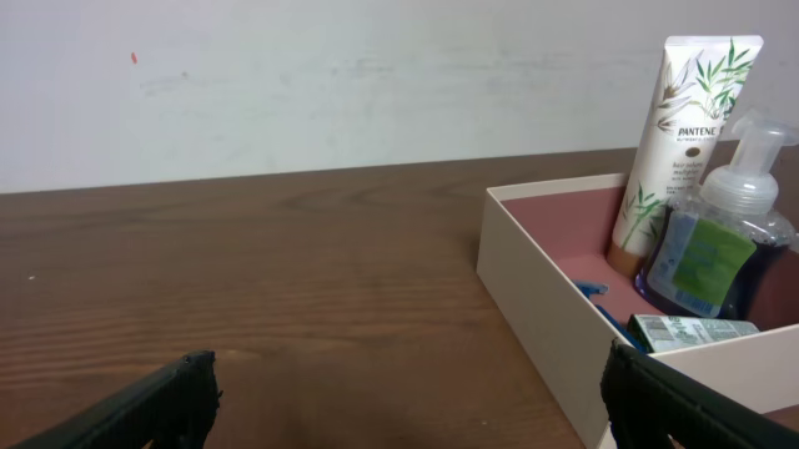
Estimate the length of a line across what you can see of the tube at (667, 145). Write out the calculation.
Actual size ~ 20.8 cm
Opposite edges: (612, 266), (717, 36)
Size in pixels = sqrt((717 - 612)**2 + (266 - 36)**2) = 253 px
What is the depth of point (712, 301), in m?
0.31
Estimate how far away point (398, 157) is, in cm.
63.0
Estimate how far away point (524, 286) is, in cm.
29.7
